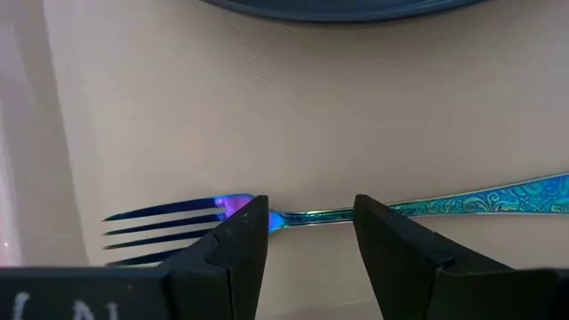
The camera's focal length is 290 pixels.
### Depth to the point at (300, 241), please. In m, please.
Looks like 0.124 m.

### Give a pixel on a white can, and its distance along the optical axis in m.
This photo doesn't show any white can.

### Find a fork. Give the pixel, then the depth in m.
(331, 216), 0.121 m

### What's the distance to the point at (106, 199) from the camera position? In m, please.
Close to 0.141 m.

